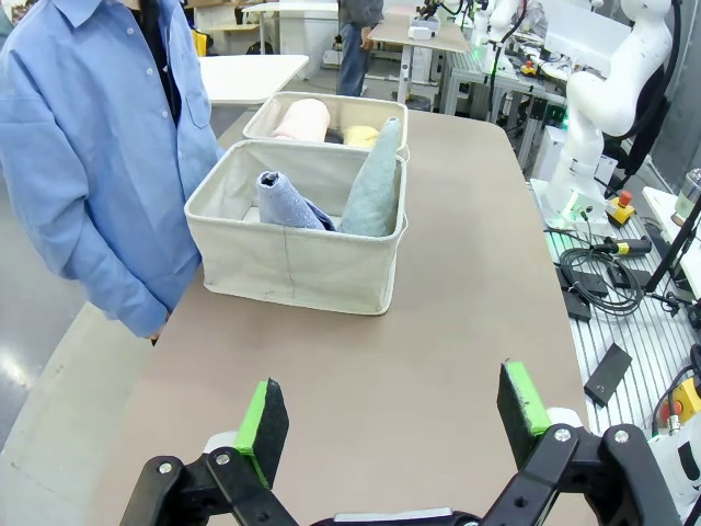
1. Given the surface at (439,449) and the surface at (547,137), return the one closer to the camera.
surface at (439,449)
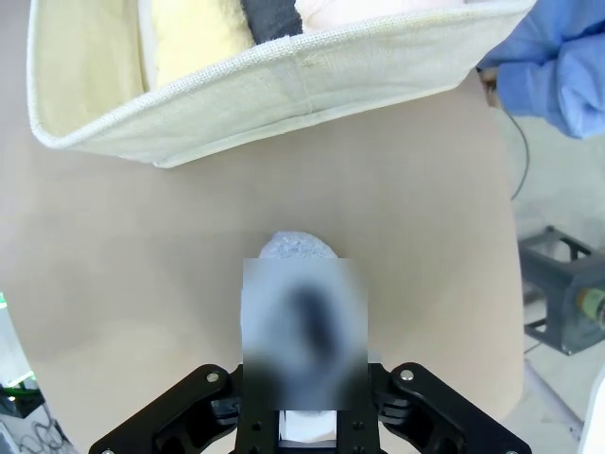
2. Given the yellow roll seen at (198,38) and the surface at (574,148), return the one closer to the camera.
yellow roll seen at (198,38)
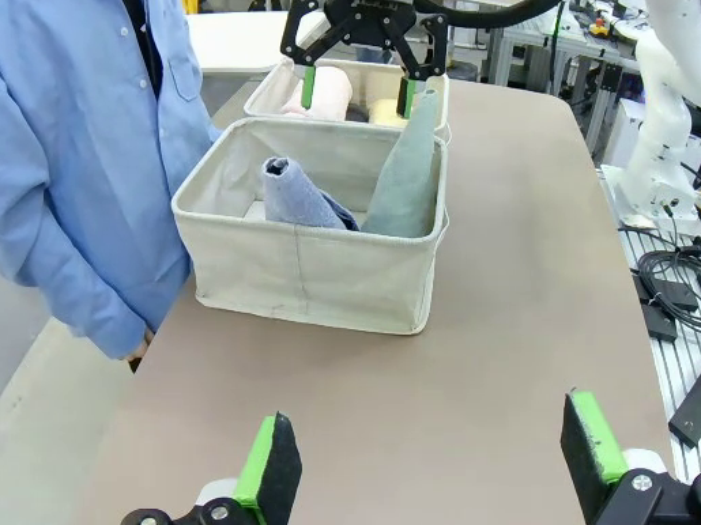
3. Given the bin seen at (304,276) and the surface at (692,317), return the one closer to the camera.
bin seen at (304,276)
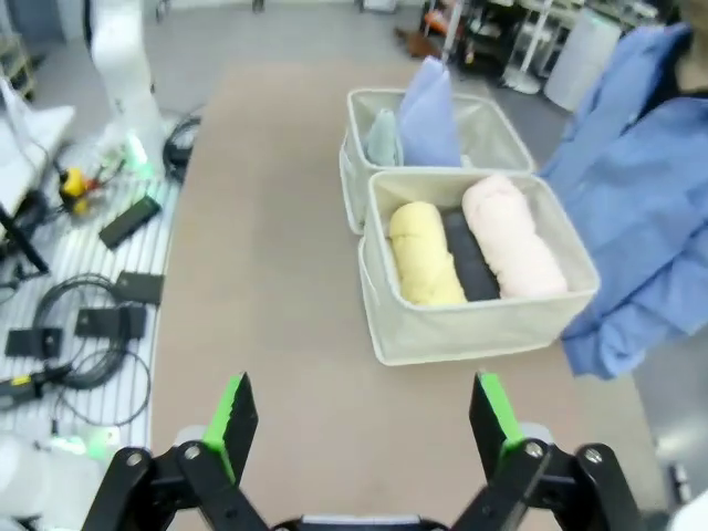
4. Given the roll bin seen at (465,326) and the yellow roll seen at (427,254), return the one closer to the camera.
roll bin
